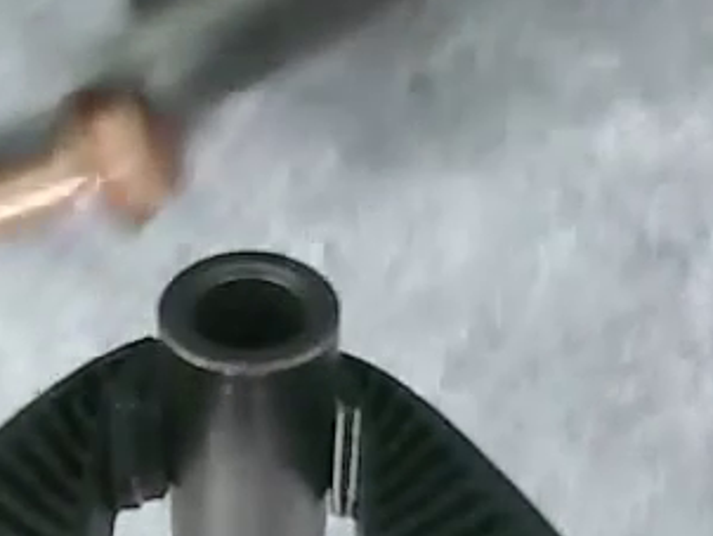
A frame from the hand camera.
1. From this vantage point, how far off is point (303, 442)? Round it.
It's 12 cm away.
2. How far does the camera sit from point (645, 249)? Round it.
Its depth is about 17 cm.
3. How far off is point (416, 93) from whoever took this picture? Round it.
15 cm from the camera.
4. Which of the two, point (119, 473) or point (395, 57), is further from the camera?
It's point (395, 57).
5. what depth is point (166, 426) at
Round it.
Roughly 12 cm from the viewpoint.
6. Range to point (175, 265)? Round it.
16 cm or so.
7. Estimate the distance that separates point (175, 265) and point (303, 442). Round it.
5 cm
